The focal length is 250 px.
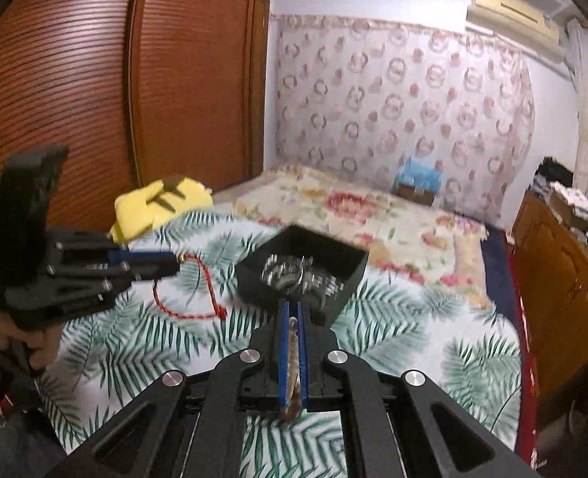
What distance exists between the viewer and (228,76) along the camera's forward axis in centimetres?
105.4

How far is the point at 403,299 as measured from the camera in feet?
1.061

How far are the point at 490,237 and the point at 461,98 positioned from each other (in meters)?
1.165

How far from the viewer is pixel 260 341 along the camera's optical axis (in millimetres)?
88

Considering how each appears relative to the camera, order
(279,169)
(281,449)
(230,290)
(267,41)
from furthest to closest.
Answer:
1. (267,41)
2. (279,169)
3. (230,290)
4. (281,449)

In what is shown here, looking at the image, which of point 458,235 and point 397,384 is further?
point 458,235

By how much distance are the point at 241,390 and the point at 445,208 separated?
7.275 feet

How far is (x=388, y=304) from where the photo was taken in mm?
317

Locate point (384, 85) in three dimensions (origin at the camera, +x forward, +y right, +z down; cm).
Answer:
(163.9, 73.1, -125.1)

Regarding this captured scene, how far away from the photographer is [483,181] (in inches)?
60.79

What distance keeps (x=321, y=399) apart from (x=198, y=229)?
456 mm

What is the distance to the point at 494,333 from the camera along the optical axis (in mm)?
255

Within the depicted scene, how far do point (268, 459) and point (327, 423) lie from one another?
0.066 metres

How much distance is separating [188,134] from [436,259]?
1.199m

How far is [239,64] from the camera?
1.080 m

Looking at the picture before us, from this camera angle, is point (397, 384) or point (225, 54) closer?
point (397, 384)

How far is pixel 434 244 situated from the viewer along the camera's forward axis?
3.211 feet

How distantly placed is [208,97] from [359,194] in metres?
0.957

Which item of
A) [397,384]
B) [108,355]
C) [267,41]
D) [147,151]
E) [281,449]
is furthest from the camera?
[267,41]

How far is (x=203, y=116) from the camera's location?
3.391 feet

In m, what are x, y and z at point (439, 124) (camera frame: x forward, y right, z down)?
(1.581, 1.162, -0.921)

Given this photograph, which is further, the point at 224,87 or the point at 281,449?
the point at 224,87

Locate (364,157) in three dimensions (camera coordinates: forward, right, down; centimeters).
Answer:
(202.1, 61.7, -70.8)
